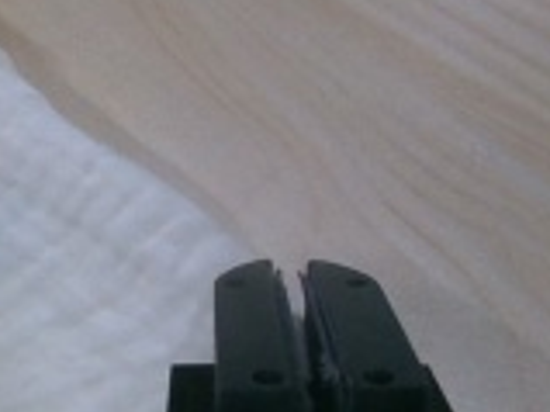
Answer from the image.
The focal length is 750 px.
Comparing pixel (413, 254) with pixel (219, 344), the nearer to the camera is pixel (219, 344).
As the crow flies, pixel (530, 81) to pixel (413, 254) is 1.6 inches.
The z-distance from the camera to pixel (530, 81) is 5.3 inches.
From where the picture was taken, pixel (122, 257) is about 4.9 inches away.
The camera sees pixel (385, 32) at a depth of 5.7 inches.
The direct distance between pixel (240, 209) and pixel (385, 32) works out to 1.8 inches.
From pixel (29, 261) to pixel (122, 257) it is 0.7 inches.
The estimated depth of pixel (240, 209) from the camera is 5.0 inches.
